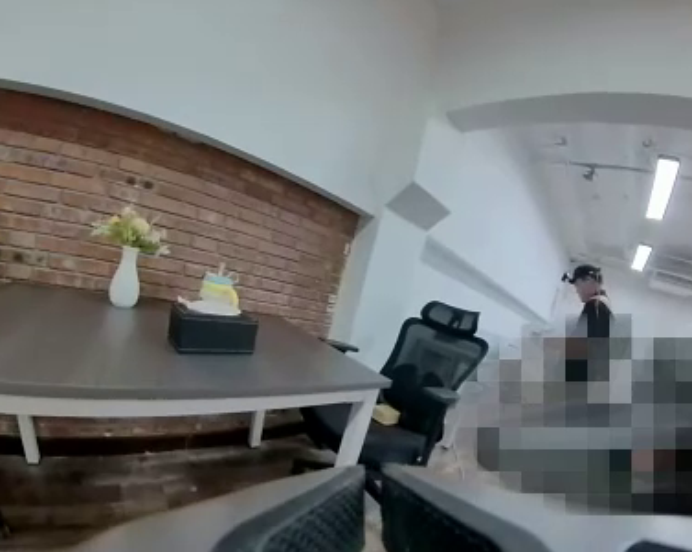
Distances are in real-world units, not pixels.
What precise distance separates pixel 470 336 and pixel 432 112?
1.236 meters

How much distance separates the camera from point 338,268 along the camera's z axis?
163.4 cm

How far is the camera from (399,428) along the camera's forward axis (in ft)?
3.444

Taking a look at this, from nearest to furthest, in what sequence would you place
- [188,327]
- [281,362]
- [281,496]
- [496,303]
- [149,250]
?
[281,496], [188,327], [281,362], [149,250], [496,303]

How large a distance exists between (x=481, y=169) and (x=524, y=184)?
111.7 centimetres

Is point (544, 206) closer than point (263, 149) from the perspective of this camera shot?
No

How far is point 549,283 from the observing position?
418.9 centimetres

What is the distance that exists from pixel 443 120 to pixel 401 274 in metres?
0.942

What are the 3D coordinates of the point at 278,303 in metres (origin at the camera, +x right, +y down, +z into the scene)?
(-0.352, 0.136, 1.420)

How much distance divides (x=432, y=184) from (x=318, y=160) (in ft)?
2.046

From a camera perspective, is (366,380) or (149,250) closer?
(366,380)

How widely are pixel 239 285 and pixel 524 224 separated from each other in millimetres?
3217

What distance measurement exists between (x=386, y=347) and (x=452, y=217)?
3.637 feet

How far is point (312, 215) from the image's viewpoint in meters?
1.487

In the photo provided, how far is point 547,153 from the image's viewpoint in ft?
8.708

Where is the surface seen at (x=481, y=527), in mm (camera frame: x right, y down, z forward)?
(35, 65, 48)

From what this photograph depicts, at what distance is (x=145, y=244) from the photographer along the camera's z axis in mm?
861

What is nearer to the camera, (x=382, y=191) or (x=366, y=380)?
(x=366, y=380)

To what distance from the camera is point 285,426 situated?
4.839 feet

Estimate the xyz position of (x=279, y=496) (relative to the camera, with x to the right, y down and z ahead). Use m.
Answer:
(-0.023, 0.068, 0.069)

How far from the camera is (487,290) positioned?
292.2cm

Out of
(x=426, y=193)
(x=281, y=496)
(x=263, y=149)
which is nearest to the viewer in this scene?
(x=281, y=496)

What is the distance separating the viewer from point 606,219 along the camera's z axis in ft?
10.676
